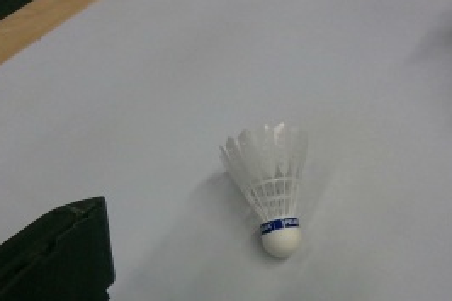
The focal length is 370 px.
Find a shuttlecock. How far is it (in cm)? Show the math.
Position in the image: (272, 194)
Opposite edges: (255, 128), (300, 225)
Apparent size = sqrt((300 - 255)^2 + (225 - 128)^2) = 107 px
Actual size ≈ 6.8 cm
Depth = focal length * actual size / apparent size = 370 * 6.8 / 107 = 23.5 cm
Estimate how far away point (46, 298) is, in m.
0.066
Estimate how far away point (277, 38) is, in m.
0.367
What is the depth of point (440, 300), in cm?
23.3
